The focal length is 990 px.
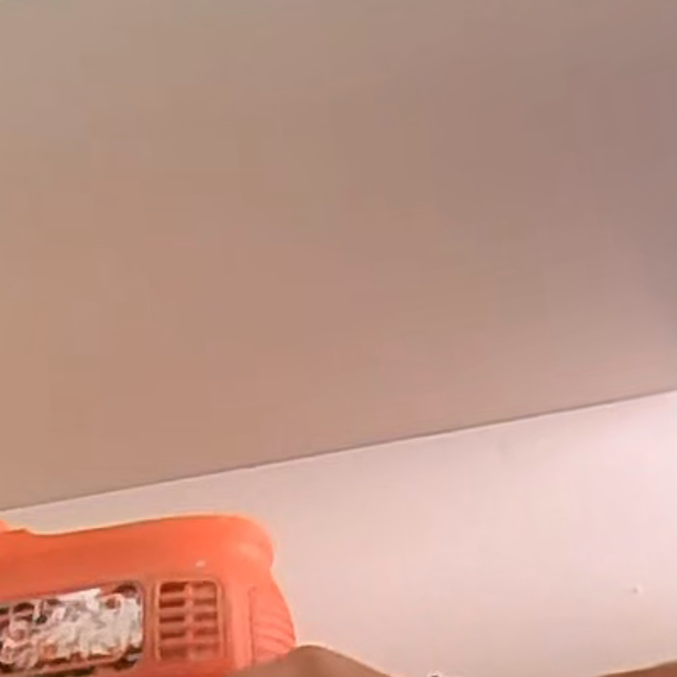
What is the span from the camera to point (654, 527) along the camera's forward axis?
0.477 meters

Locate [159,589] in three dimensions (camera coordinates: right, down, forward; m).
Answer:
(-0.058, 0.081, 0.331)

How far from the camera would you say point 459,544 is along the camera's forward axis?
483mm

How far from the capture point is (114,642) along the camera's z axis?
32.1cm

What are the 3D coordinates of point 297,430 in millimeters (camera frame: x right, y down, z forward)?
(-20, 45, 503)

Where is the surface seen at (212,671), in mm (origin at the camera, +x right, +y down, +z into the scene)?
(-39, 103, 320)

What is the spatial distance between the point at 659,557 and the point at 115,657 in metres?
0.264

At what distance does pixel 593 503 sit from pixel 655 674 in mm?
143

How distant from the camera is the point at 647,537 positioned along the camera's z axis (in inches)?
18.65

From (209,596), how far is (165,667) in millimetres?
26

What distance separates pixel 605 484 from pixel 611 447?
21mm

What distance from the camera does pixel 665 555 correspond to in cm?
46.7

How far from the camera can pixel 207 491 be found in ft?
1.654

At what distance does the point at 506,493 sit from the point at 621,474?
59 mm

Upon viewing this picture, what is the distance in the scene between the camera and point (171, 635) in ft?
1.063

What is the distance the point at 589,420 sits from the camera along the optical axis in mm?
511

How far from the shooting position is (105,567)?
0.339 metres
